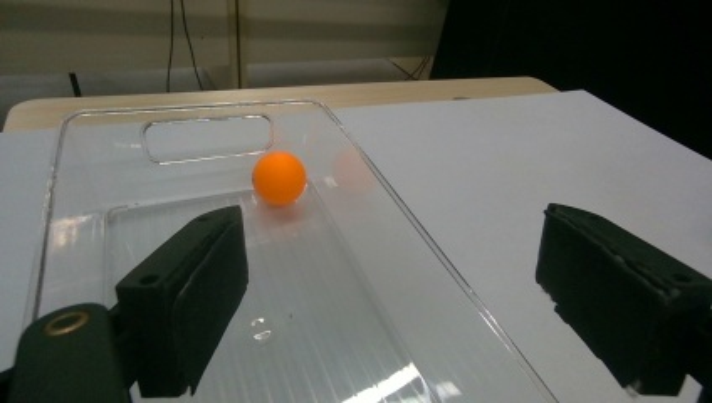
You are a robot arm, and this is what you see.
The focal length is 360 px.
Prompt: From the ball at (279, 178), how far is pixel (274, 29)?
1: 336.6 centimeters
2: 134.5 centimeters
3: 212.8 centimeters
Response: 2

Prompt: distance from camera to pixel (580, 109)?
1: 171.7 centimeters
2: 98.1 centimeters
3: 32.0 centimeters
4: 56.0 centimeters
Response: 4

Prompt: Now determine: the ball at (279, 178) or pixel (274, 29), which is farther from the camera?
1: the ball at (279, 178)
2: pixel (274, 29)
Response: 2

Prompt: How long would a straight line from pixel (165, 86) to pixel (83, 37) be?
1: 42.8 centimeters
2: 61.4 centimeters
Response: 1

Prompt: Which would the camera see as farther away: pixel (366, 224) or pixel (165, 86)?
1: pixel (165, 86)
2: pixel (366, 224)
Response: 1

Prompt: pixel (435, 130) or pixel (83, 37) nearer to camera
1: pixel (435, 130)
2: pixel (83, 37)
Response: 1

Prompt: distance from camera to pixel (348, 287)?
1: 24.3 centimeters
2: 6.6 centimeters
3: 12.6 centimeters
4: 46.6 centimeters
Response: 1

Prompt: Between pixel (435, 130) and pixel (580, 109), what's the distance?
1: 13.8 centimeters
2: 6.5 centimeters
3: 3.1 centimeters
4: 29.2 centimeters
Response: 4

